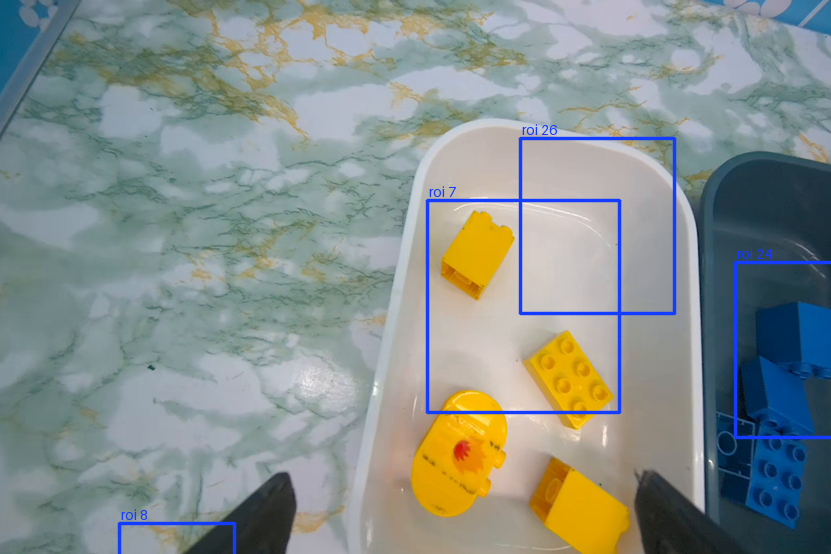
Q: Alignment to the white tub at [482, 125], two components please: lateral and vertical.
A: 1.4 cm to the right / 7.6 cm up.
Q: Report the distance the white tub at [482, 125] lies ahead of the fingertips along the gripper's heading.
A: 16.0 cm.
